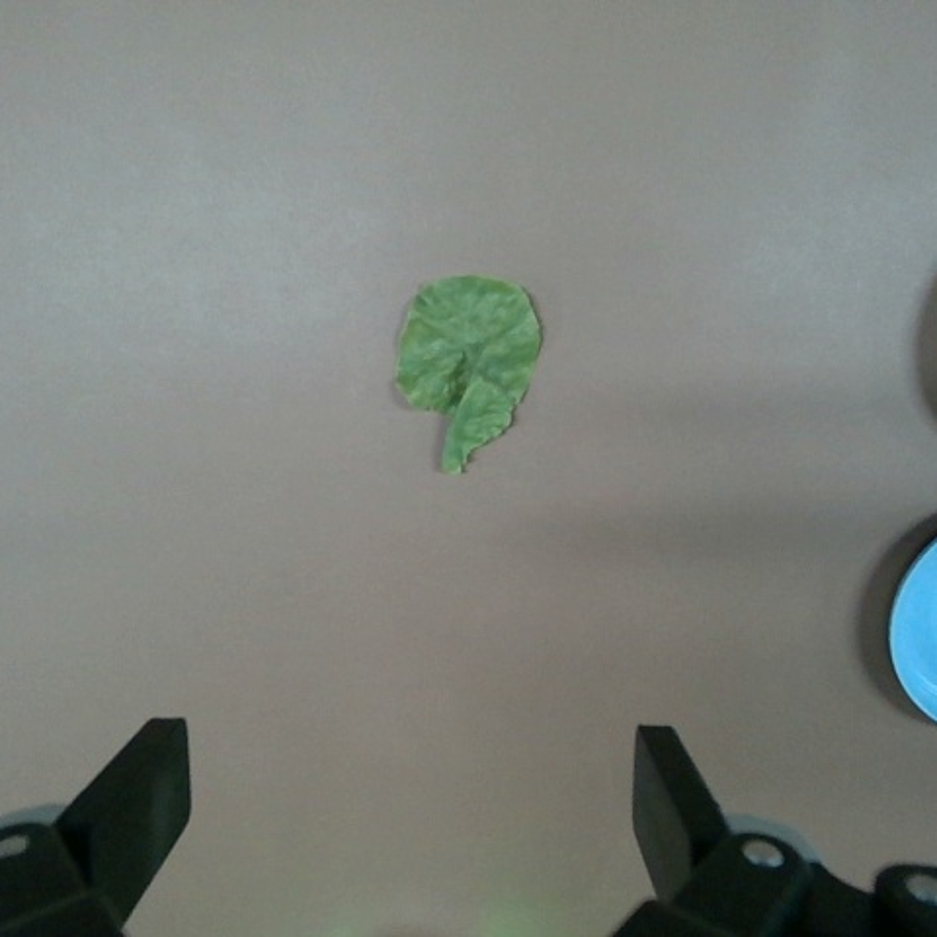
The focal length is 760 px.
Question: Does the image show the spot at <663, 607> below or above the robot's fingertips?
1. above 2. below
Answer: 1

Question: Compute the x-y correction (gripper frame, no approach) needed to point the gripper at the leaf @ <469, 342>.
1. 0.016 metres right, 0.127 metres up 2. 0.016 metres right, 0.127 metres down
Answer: 1

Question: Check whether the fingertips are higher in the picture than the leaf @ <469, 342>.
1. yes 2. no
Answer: 2

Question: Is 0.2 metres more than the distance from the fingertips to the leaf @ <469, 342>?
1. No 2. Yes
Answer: 1

